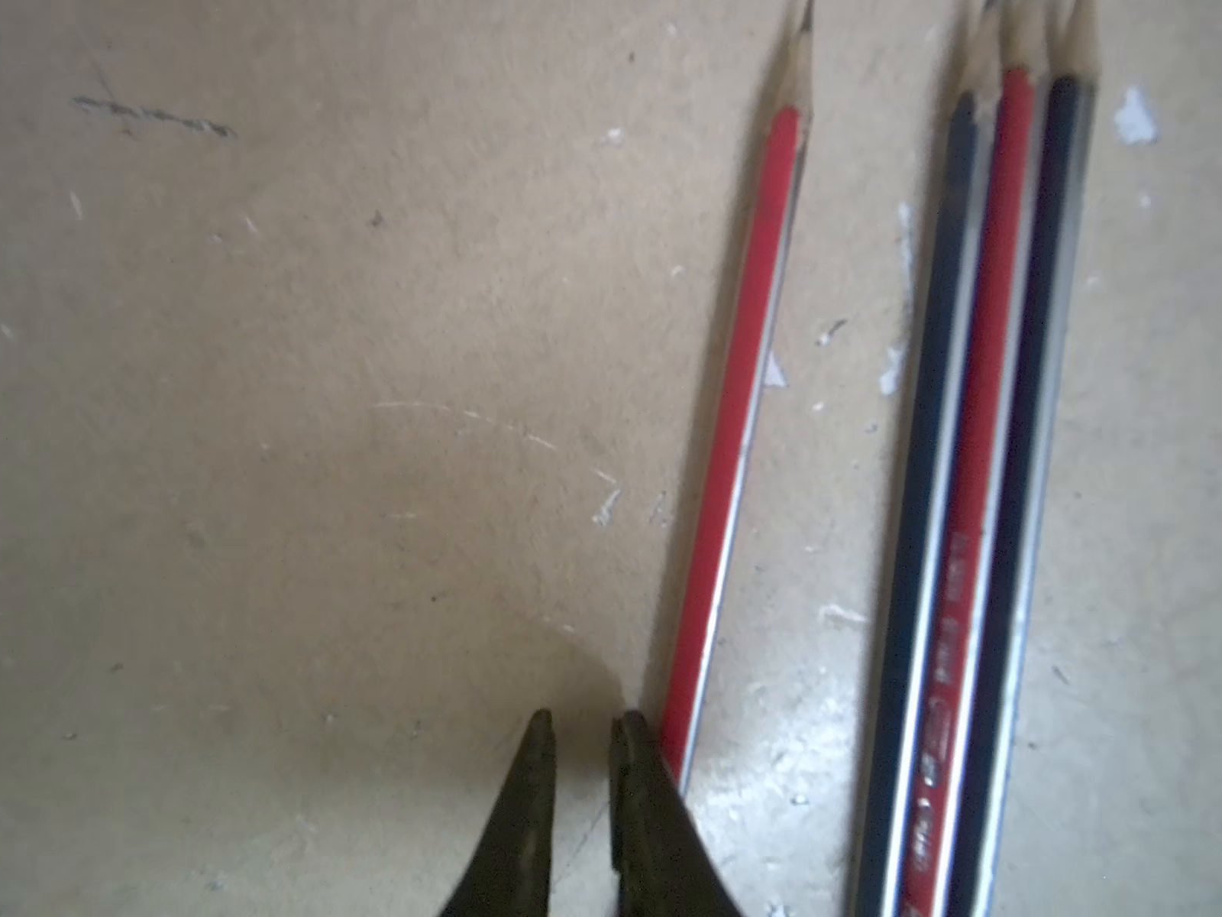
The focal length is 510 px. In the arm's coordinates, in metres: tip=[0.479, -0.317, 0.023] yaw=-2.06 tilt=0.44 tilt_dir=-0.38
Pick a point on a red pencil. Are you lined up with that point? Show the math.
Red pencil: at (784, 147)
Spot straight below the gripper: (586, 732)
Offset right in the image ≈ 0.035 m
Offset up in the image ≈ 0.100 m
Image right, in the arm's axes = (cos(yaw), sin(yaw)) = (cos(-2.06), sin(-2.06)) = (-0.470, -0.883)
Image up, in the arm's axes = (-sin(yaw), cos(yaw)) = (0.883, -0.470)
Move = offset right × image right + offset up × image up = 0.035 × (-0.470, -0.883) + 0.100 × (0.883, -0.470) = (0.072, -0.078) m
New position = tip + move = (0.479, -0.317) + (0.072, -0.078) = (0.551, -0.395) m
Length of the move = √(0.072² + (-0.078)²) = 0.106 m
Lined up (within 0.02 m)? 0.106 ≥ 0.02, so no
